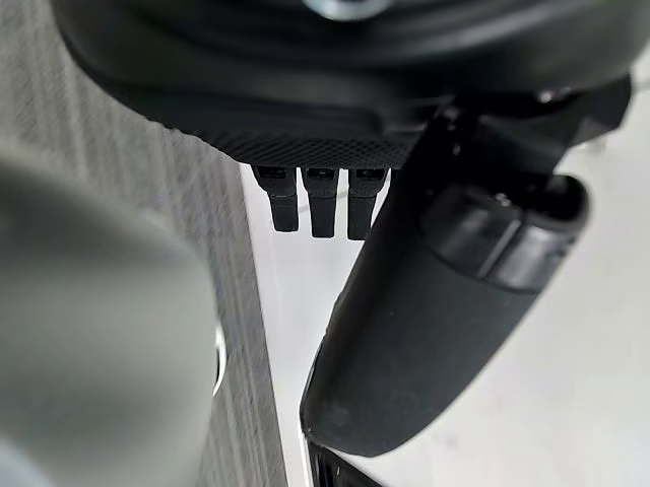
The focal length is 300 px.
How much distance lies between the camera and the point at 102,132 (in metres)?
0.525

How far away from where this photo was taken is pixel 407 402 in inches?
2.39

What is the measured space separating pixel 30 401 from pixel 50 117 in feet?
1.932

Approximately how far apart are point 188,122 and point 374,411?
0.219 feet

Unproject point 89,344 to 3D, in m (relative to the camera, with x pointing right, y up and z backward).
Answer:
(-0.105, -0.037, -0.126)

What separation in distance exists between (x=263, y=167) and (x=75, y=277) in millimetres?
96

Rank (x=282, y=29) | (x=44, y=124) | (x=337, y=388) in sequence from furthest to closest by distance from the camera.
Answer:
(x=44, y=124), (x=337, y=388), (x=282, y=29)

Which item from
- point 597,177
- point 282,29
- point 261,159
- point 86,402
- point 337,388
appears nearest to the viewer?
point 282,29

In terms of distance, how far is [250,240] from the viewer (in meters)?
0.685

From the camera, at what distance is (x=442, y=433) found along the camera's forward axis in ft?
1.141

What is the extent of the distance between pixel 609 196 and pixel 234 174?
639 millimetres

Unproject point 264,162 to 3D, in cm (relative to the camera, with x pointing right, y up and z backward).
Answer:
(-2.2, 2.8, -8.8)

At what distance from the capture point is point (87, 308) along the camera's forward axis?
0.129m

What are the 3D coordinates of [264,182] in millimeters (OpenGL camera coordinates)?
(-31, 31, -125)

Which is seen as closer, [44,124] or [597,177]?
[597,177]

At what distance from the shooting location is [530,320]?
0.849 feet

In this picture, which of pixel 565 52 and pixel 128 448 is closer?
pixel 565 52

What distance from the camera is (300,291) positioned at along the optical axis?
1.819 ft

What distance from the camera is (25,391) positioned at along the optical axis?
108 millimetres

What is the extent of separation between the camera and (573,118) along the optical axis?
44 millimetres

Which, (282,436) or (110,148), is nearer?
(110,148)

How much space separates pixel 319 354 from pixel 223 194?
0.653m

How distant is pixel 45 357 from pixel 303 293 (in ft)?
1.437
